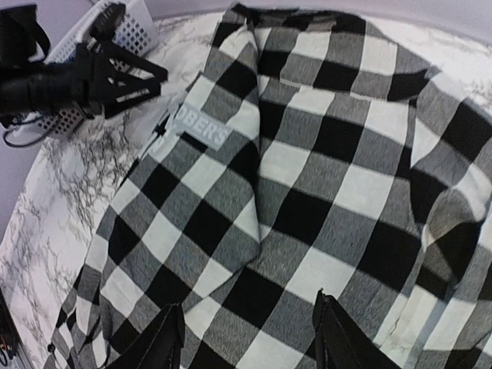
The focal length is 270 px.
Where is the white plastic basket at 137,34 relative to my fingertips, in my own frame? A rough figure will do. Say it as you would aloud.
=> Left by seventeen centimetres, then up by fifteen centimetres, then forward by thirty-eight centimetres.
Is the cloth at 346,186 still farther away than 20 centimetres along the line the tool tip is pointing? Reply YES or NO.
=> NO.
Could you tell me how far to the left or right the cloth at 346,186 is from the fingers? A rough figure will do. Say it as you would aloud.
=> Right by nine centimetres.
